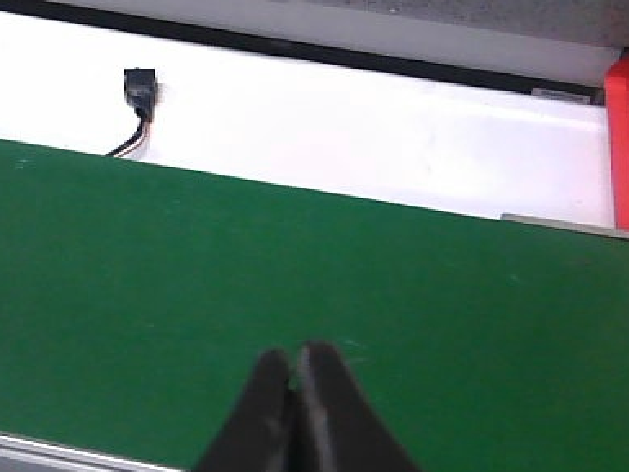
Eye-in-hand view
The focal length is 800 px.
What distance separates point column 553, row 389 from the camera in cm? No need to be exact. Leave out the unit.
33
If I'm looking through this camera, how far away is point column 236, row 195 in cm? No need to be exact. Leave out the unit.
39
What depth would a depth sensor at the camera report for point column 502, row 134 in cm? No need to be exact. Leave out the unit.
52
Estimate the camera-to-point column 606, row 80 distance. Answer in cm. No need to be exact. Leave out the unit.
51
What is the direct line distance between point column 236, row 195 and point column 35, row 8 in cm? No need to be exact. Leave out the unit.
29
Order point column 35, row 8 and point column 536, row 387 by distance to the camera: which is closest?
point column 536, row 387
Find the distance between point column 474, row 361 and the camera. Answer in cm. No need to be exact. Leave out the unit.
34
